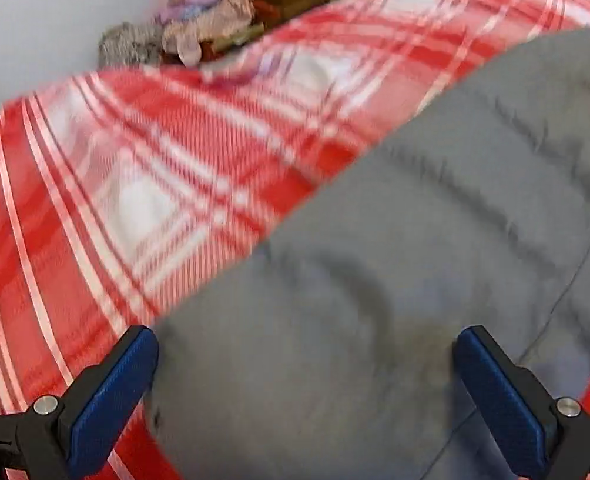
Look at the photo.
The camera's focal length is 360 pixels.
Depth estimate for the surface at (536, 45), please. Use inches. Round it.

7 in

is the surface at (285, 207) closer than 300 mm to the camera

yes

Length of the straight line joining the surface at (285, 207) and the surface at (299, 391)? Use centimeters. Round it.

9 cm

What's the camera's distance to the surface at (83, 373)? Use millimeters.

80 mm

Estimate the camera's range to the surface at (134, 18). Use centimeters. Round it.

132 cm

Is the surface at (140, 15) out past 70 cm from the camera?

yes

